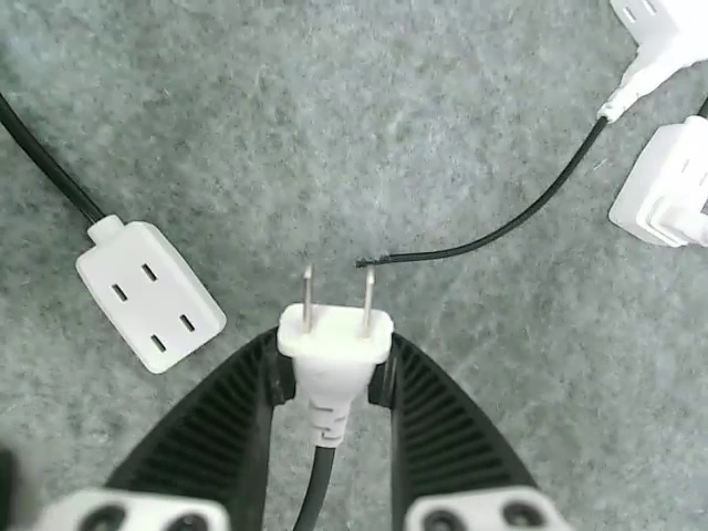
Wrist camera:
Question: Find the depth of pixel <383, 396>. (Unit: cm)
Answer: 12.1 cm.

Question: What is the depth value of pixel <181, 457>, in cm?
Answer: 8.5 cm.

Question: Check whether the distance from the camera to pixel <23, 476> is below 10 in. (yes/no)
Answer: Yes.

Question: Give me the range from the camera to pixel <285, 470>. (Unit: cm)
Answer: 21.4 cm.

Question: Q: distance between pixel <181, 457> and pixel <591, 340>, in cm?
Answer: 21.8 cm.

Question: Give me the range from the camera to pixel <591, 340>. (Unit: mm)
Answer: 246 mm.

